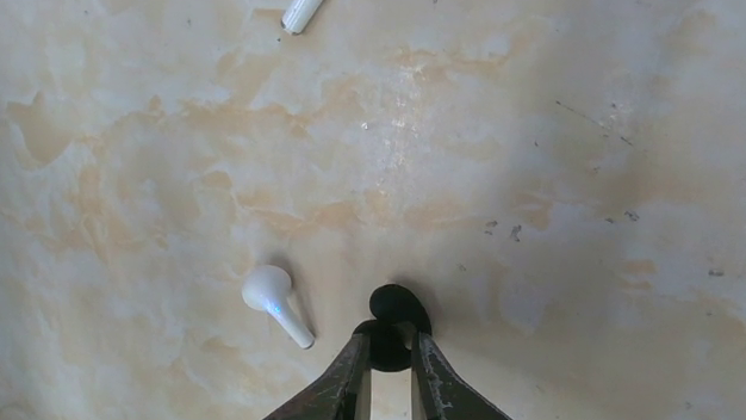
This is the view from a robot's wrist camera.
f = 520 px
Q1. Tell me which way, left or right, the TCP should go for the white stemmed earbud at (266, 289). Use a full sentence.
A1. The white stemmed earbud at (266, 289) is positioned to the gripper's left.

